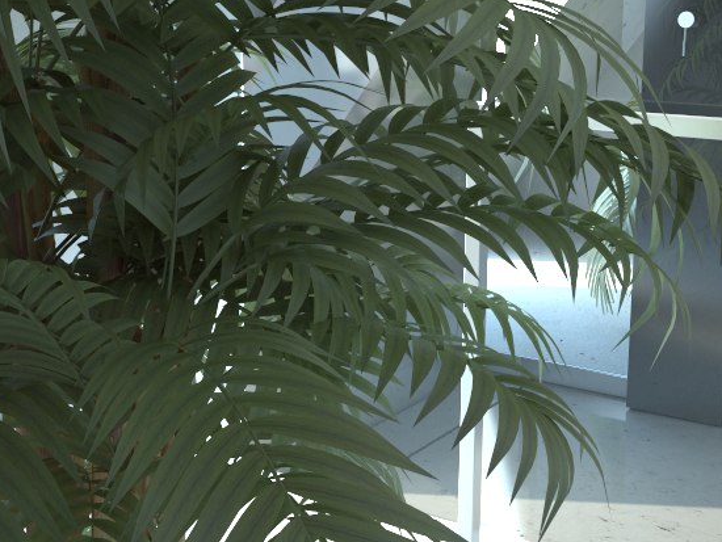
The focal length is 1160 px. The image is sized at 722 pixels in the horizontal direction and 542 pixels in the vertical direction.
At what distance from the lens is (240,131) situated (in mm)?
835

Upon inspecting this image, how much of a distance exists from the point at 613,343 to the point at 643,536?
34 centimetres

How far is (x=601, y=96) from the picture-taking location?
74.3 inches

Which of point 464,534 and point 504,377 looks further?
point 464,534

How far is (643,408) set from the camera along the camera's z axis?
1.95 meters

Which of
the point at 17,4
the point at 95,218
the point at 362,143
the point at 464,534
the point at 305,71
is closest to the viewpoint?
the point at 95,218

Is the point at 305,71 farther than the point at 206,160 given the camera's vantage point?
Yes

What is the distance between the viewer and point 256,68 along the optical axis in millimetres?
2285

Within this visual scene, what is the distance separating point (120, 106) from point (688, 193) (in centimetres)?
41

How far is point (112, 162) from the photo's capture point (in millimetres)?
777

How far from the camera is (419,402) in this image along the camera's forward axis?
7.25 feet

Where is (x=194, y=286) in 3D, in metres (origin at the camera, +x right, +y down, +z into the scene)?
(-0.11, 0.01, 0.81)

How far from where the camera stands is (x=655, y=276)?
849 mm

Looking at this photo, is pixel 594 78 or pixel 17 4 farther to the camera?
pixel 594 78

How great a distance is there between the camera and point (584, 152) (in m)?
0.79

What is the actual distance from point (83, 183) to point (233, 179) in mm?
179

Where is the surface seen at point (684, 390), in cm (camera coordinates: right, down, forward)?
(53, 20, 190)

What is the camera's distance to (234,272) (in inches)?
32.5

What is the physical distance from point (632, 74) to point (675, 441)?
0.61 m

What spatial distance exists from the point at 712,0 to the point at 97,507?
1311 mm

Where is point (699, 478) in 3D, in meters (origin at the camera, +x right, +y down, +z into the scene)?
(0.56, 0.34, 1.92)

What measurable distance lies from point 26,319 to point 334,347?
200mm

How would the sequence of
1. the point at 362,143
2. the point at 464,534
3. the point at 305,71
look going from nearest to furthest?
1. the point at 362,143
2. the point at 464,534
3. the point at 305,71
